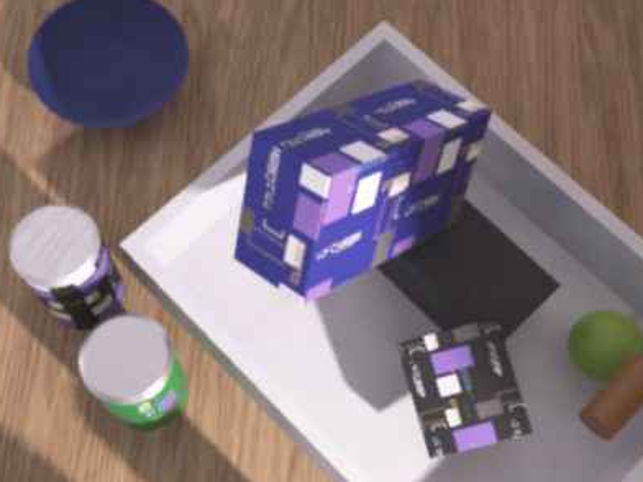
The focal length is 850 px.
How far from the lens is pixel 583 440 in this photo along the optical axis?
2.286 ft

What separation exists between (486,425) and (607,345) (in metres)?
0.12

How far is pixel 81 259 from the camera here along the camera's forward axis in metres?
0.60

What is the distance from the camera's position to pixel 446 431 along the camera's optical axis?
2.056 ft

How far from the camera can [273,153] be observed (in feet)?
1.75

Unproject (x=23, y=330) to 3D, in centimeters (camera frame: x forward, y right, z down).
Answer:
(70.4, -25.2, 7.6)

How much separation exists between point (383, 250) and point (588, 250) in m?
0.21

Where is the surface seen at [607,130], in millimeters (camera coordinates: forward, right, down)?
(808, 263, -101)

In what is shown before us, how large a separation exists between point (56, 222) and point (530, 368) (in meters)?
0.40

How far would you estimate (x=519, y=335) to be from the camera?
0.73m

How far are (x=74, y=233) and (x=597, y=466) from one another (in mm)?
450

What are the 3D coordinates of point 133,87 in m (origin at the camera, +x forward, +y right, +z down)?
(0.791, -0.175, -0.143)

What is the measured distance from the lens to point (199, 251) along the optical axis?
0.74 metres

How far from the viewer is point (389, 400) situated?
69.8 centimetres

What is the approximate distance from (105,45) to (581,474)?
56.9cm

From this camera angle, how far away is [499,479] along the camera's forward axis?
681mm

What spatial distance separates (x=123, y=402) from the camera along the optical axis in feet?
1.87

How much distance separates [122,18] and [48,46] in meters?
0.07
